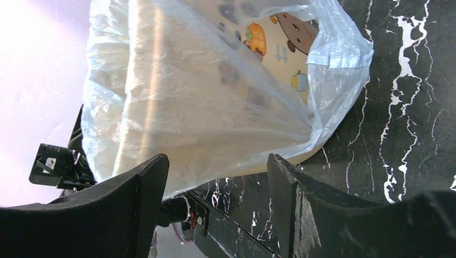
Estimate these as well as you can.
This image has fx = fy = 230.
Q1. How far forward is the trash bag seen at (x=211, y=113), measured from the fingertips along where the gripper points? No need to be exact.
A1. 22 millimetres

Q2. If the jaws kept going straight ahead, would they pass within 8 millimetres of the trash bag seen at (x=211, y=113)?
1: No
2: Yes
A2. 1: No

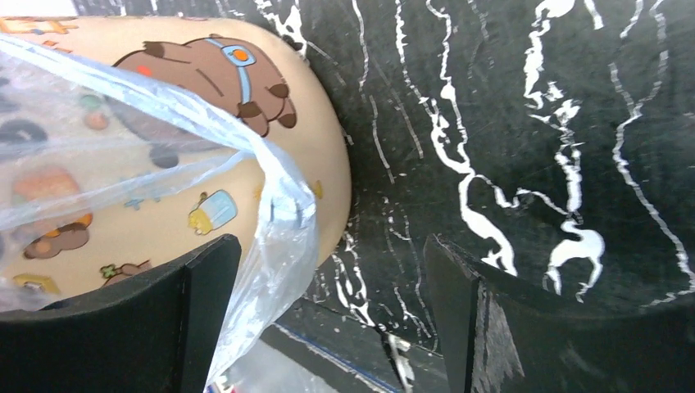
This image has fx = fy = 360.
Q3. How far forward is the bag seen at (x=54, y=75), measured from the fingertips along where the gripper points?
1: 130 millimetres
2: 87 millimetres
3: 58 millimetres
A3. 3: 58 millimetres

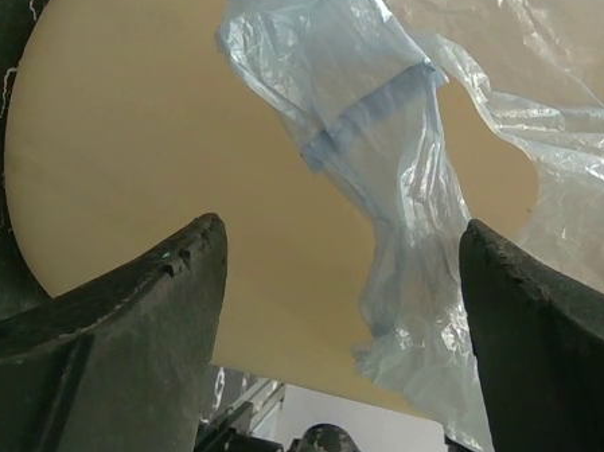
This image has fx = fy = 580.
Q4. How far forward is the trash bag seen at (x=544, y=11), measured from the fingertips along where the gripper points?
1: 50 millimetres
2: 117 millimetres
3: 32 millimetres
4: 76 millimetres
A4. 4: 76 millimetres

